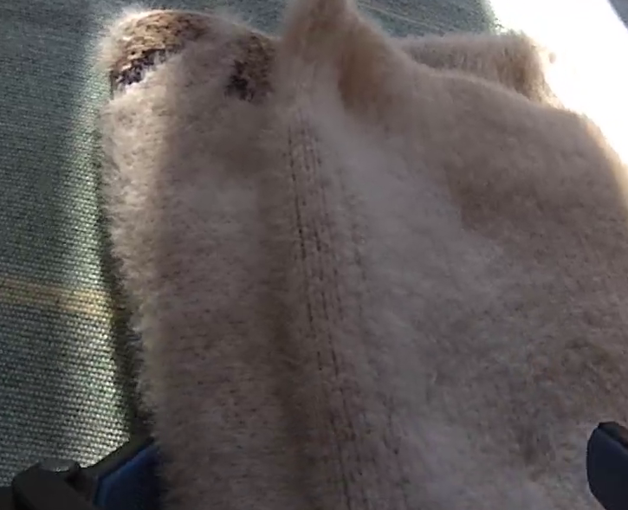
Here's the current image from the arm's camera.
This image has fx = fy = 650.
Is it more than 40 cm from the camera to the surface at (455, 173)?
nope
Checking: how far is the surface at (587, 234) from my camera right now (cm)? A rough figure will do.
19 cm
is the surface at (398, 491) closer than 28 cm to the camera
yep
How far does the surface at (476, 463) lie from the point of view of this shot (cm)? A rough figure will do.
14 cm
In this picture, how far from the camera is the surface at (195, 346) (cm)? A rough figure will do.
13 cm
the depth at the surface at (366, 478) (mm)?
118 mm
